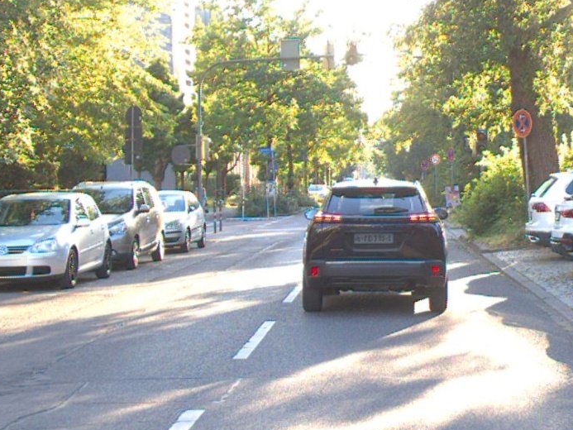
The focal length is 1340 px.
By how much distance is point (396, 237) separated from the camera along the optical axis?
50.0 ft

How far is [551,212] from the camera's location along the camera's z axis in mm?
24880

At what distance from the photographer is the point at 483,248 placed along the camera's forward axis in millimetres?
29962

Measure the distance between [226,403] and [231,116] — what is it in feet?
222

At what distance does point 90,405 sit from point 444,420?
2613mm

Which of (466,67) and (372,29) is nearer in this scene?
(466,67)

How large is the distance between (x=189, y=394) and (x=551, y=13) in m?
17.1

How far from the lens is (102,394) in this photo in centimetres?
1018

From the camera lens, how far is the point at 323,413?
356 inches

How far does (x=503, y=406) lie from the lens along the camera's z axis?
924cm

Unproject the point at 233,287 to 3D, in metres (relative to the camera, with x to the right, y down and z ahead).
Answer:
(-0.76, 1.02, 19.94)

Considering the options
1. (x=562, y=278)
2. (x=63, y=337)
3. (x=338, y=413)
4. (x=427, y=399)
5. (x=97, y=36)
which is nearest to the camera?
(x=338, y=413)

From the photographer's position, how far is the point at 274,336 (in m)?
13.5

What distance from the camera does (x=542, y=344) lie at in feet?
42.4

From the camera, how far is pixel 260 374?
1099 centimetres

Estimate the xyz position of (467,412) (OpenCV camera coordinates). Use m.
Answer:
(1.22, 1.27, 8.97)

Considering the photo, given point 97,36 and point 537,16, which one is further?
point 97,36

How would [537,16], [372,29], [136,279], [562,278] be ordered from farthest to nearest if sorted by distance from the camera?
[372,29] > [537,16] > [136,279] > [562,278]

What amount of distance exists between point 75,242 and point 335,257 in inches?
286

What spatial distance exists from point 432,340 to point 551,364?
1797 mm

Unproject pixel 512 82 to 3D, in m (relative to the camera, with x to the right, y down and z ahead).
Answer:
(4.79, -2.68, 28.00)

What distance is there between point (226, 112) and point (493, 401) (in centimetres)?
6210
